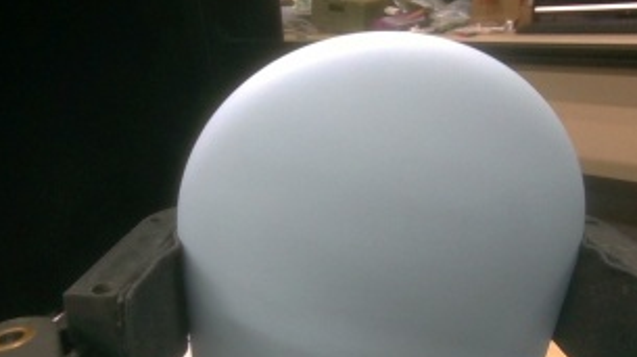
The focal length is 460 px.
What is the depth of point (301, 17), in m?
2.04
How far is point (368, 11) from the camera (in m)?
1.76
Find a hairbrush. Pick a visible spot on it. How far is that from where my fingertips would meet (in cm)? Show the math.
Where the fingertips would meet: pixel (361, 224), depth ≈ 11.2 cm
Hairbrush: pixel (374, 251), depth ≈ 7.4 cm
Ahead = object depth - fingertip depth = 7.4 - 11.2 = -3.8 cm
Right of the fingertips ≈ -0.1 cm
Down from the fingertips ≈ 0.2 cm
Distance = sqrt(ahead^2 + right^2 + down^2) = sqrt((-3.8)^2 + (-0.1)^2 + 0.2^2) = 3.8 cm
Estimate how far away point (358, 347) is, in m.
0.08
